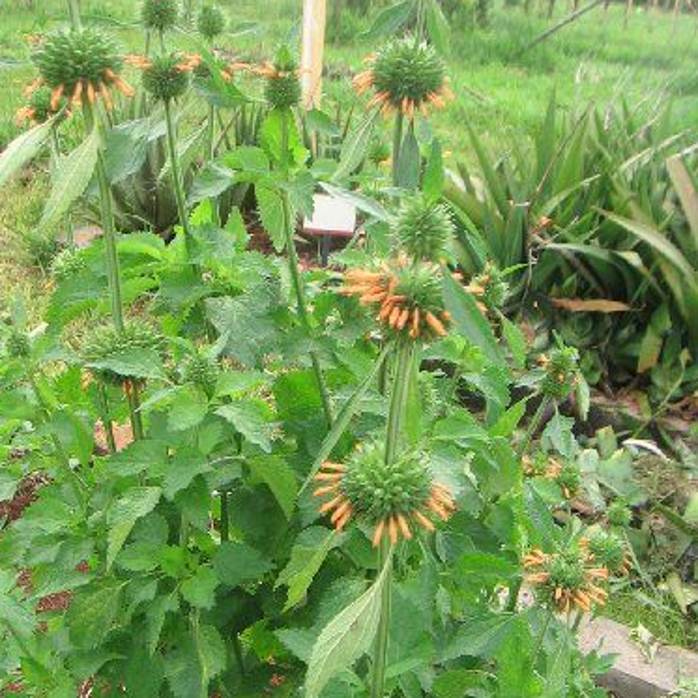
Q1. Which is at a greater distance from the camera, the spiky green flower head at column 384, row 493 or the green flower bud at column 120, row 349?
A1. The green flower bud.

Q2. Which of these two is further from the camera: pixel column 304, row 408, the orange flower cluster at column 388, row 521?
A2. Pixel column 304, row 408.

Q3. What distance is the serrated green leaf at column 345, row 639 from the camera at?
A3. 71.4 cm.

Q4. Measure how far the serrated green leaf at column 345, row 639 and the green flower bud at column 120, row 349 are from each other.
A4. 25.6 cm.

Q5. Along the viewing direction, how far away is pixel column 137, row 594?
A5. 90.4 cm.

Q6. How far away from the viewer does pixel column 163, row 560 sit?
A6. 90.4 cm.

